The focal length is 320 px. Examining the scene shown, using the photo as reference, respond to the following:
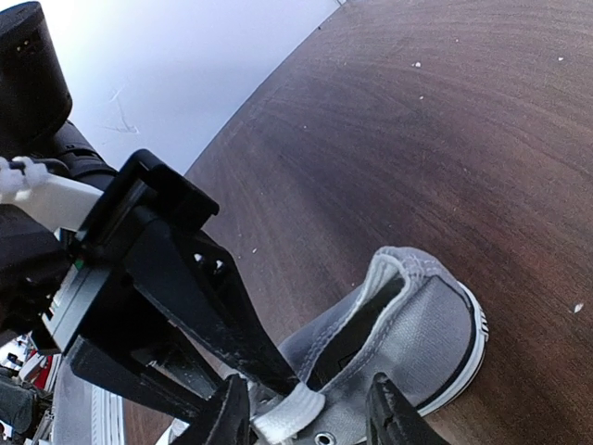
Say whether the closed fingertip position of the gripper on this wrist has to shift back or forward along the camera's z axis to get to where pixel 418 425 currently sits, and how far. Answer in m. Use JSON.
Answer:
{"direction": "back", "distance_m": 0.032}

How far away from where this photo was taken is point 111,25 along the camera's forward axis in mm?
441

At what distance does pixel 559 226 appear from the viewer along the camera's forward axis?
121 mm

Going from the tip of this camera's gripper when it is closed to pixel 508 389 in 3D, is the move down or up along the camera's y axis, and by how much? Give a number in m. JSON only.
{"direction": "down", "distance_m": 0.020}

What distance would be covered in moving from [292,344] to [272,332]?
8.8cm

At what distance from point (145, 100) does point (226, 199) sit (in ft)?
1.094

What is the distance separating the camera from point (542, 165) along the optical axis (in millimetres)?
141

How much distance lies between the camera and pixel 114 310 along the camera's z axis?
0.105m

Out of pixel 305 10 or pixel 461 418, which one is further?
pixel 305 10

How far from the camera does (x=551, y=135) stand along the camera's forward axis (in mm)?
142

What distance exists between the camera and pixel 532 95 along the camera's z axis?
16.3 centimetres

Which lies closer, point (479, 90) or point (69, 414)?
point (479, 90)

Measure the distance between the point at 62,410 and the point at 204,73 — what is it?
2.745 feet

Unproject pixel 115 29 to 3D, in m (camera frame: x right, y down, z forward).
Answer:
(-0.352, -0.362, 0.447)

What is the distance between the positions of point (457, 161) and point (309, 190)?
132 millimetres

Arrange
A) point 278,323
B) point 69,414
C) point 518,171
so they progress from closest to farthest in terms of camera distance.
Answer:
1. point 518,171
2. point 278,323
3. point 69,414

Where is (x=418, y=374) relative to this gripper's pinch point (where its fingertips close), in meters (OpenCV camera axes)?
(0.040, 0.000, 0.006)

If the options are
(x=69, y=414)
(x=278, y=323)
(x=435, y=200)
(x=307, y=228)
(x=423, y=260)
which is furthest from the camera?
(x=69, y=414)

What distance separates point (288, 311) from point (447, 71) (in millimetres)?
237

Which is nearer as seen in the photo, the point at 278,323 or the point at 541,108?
the point at 541,108

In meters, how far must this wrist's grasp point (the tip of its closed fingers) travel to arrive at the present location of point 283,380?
0.011

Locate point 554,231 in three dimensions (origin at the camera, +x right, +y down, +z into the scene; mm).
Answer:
(127, 5, 122)

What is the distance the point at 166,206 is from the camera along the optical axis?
12.6 centimetres

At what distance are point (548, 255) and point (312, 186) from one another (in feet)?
0.653

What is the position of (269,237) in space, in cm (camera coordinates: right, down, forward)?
(-2.9, 1.6, 28.3)

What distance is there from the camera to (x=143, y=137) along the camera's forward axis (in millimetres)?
569

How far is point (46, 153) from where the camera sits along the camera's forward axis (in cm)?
12.2
